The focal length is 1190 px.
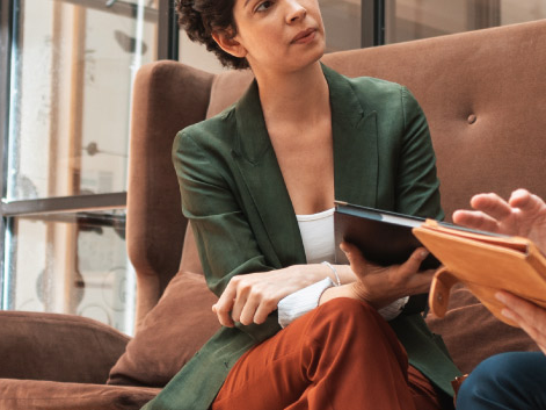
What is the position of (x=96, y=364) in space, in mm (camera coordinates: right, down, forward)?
(-353, 318, 2401)

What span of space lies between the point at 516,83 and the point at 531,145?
125mm

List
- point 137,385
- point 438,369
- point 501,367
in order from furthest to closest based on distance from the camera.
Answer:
1. point 137,385
2. point 438,369
3. point 501,367

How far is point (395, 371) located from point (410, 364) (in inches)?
8.9

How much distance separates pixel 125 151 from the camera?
4.20 metres

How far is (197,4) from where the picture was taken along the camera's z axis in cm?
201

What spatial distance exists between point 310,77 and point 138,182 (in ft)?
2.31

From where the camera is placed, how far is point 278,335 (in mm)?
1623

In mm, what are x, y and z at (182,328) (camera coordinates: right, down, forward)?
(-166, 226, 2195)

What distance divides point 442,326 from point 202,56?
2.08 meters

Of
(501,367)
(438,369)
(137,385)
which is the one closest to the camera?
(501,367)

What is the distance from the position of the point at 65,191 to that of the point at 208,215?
7.68ft

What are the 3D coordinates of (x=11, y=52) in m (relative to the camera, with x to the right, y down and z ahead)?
(-0.93, -0.54, 4.22)

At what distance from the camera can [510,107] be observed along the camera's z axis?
217 centimetres

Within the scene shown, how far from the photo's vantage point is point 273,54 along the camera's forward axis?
6.33 feet

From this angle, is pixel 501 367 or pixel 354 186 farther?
pixel 354 186

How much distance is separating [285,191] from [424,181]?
0.22 m

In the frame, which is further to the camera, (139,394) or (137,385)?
(137,385)

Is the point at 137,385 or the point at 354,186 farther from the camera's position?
the point at 137,385

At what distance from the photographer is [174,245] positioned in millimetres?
2542

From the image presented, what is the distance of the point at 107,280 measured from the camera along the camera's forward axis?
4276 mm

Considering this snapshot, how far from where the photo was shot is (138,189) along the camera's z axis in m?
2.55

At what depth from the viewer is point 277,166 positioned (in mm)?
1925
